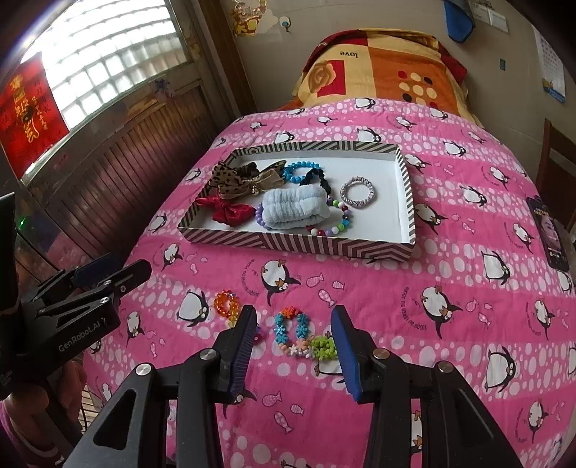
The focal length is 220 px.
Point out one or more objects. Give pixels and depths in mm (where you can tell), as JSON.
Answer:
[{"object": "striped tray", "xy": [298, 244], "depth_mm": 262}, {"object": "multicoloured flower-bead bracelet", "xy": [300, 335]}, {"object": "pale blue scrunchie", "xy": [292, 210], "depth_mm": 271}, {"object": "silver hair tie", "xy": [359, 193]}, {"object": "orange bead bracelet", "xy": [226, 305]}, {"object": "phone", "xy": [549, 234]}]

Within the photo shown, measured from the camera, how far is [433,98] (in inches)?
15.46

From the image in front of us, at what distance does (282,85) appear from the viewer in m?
0.700

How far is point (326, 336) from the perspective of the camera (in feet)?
0.698

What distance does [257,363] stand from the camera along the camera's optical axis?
0.693 ft

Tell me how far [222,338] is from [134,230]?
0.564 metres

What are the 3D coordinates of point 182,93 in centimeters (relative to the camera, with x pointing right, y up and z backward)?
(-33.8, 51.0, -49.6)

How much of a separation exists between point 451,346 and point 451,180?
28.7 cm

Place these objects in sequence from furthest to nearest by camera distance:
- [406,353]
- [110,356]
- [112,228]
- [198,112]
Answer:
[198,112] > [112,228] > [110,356] > [406,353]

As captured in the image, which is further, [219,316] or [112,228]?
[112,228]

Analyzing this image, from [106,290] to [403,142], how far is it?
1.686 ft

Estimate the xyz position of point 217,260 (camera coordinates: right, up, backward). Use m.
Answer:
(-0.103, -0.007, -0.303)

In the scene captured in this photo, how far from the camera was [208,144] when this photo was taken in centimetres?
68.9

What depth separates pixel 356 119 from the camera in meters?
0.429

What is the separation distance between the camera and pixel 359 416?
0.519 ft

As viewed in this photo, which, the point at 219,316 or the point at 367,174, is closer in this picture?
the point at 219,316

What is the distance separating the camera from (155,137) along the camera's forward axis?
1.569 feet

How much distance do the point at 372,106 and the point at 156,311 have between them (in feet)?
2.011
